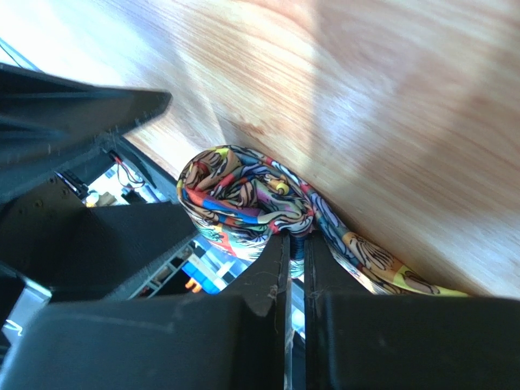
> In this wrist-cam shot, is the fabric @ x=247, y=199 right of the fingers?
No
